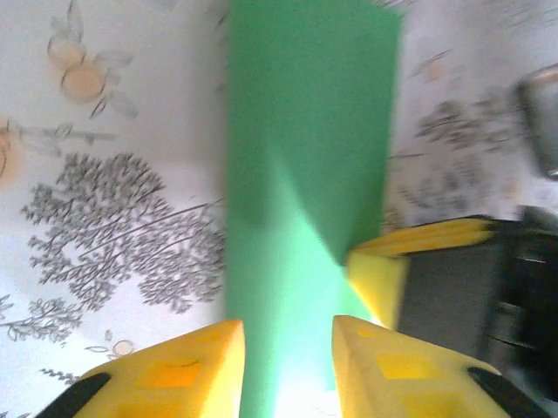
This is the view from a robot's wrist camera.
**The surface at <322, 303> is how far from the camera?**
Around 0.173 metres.

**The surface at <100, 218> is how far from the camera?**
Around 0.123 metres.

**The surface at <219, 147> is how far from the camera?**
Around 0.135 metres.

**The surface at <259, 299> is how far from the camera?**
Around 0.158 metres.

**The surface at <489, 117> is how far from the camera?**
Around 0.190 metres.

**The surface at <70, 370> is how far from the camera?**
Around 0.132 metres.

